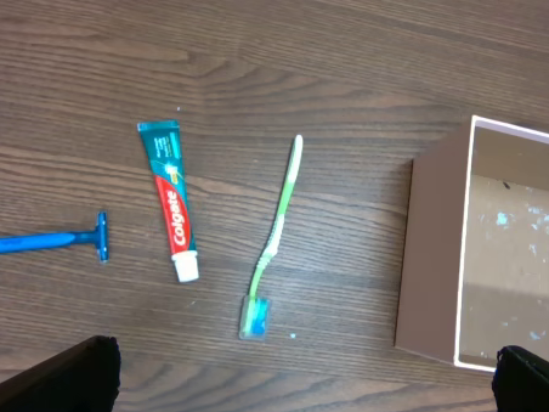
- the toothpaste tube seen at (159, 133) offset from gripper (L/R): 129 mm to the left
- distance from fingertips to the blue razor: 292 mm
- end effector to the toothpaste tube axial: 276 mm
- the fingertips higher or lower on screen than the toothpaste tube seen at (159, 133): lower
